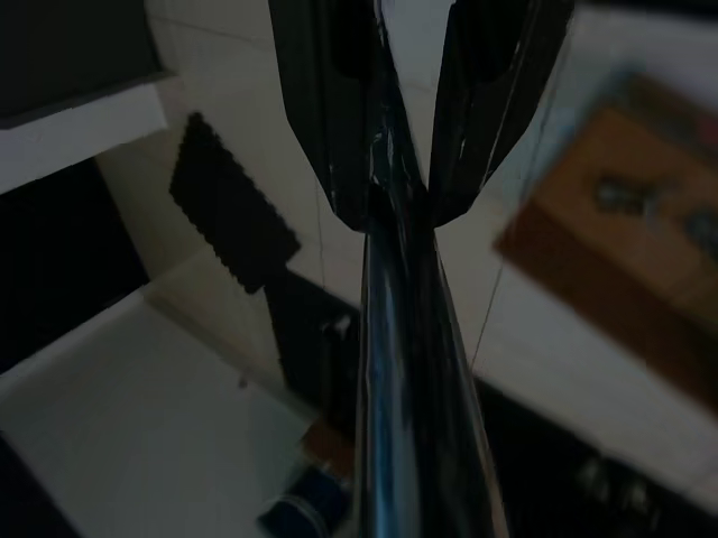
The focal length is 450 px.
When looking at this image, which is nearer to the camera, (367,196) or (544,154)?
(367,196)

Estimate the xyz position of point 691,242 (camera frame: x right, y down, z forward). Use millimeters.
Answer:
(473, -46, 627)

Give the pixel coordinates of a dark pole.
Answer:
[408,381]

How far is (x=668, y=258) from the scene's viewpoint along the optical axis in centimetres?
66.3

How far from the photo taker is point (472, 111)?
2.72 inches

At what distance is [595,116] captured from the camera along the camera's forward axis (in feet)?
2.053

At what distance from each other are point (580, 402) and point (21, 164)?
1349 mm

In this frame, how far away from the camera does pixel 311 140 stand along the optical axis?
0.253ft

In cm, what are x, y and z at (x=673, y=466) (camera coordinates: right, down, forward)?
(64.2, 39.3, 90.0)

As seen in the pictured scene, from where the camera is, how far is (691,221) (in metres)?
0.611

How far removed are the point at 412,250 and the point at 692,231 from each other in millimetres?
694

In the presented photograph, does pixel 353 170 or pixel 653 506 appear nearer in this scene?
pixel 353 170

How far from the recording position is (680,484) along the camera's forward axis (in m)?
0.916

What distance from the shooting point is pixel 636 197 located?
0.631 meters

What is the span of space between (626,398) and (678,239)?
38.7 centimetres

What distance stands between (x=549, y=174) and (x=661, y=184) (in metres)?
0.156

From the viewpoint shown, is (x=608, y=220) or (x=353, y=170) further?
(x=608, y=220)

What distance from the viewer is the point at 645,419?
0.877 meters
